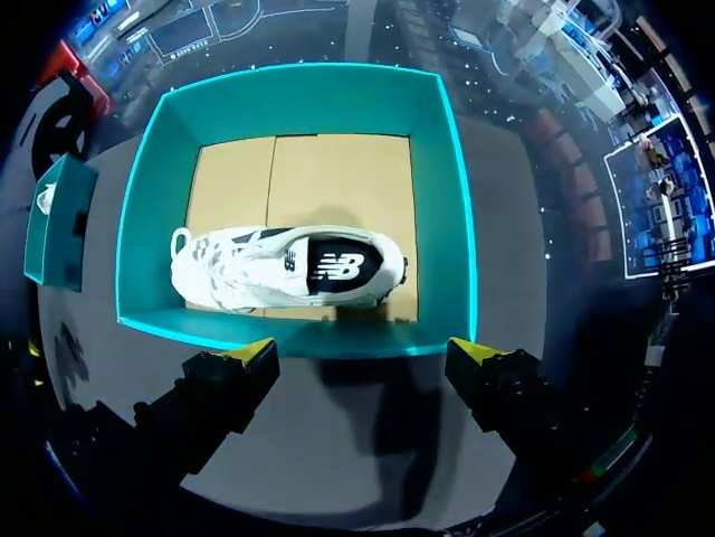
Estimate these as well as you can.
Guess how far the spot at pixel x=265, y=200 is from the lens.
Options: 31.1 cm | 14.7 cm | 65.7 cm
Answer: 31.1 cm
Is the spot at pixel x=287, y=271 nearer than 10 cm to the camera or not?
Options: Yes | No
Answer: No
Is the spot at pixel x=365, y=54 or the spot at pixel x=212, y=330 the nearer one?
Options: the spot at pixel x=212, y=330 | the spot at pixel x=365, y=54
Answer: the spot at pixel x=212, y=330
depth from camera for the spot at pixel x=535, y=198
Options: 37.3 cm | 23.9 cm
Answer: 37.3 cm
